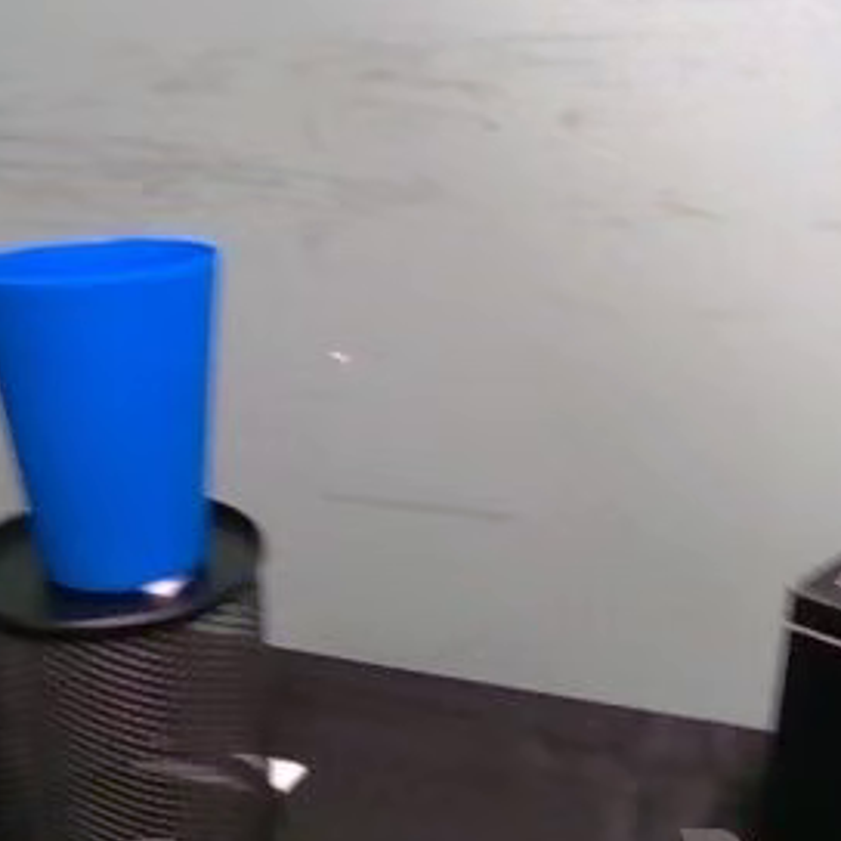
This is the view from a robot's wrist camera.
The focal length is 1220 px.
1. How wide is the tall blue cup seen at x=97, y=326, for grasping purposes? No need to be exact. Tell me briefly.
I'd put it at 2 inches.
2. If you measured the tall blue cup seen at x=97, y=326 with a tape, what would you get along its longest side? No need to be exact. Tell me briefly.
4 inches or so.
